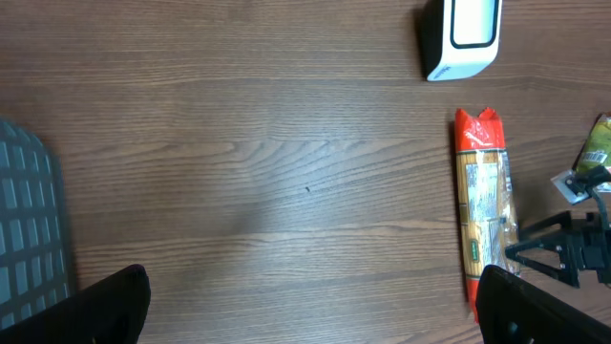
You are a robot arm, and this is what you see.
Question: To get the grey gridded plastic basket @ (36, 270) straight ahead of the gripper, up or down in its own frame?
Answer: down

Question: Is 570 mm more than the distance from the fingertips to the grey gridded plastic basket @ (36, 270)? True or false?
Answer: true

